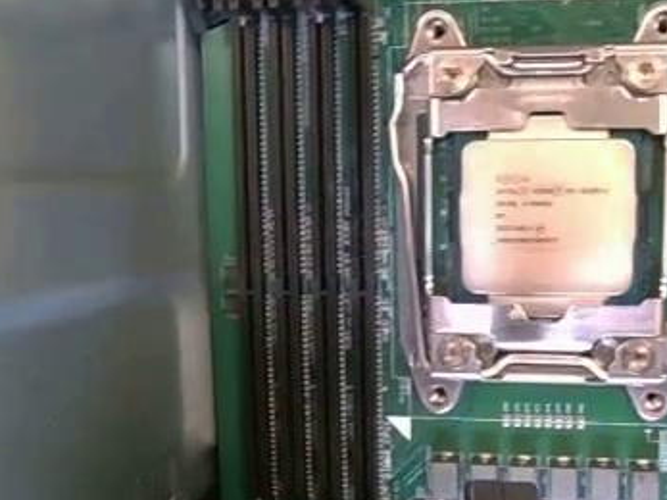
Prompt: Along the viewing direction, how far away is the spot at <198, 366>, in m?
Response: About 0.22 metres.

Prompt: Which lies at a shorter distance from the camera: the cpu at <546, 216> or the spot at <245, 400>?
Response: the cpu at <546, 216>

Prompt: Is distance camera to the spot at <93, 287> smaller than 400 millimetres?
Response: Yes

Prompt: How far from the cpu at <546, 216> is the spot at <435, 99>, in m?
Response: Best guess: 0.04 metres.

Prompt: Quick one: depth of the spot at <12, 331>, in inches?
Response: It's about 6 inches away.

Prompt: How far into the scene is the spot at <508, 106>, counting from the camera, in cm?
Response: Maybe 18 centimetres.

